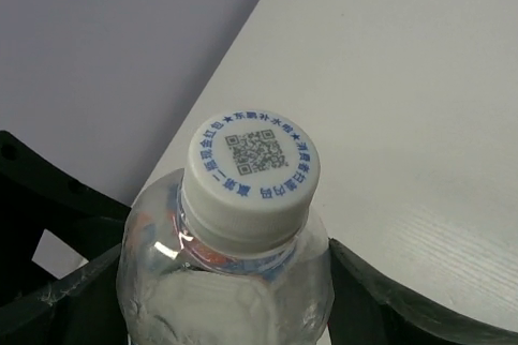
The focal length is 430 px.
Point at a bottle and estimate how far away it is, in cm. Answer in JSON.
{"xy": [225, 295], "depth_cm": 11.3}
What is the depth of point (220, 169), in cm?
9.6
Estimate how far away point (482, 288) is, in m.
0.322
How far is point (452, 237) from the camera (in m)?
0.352
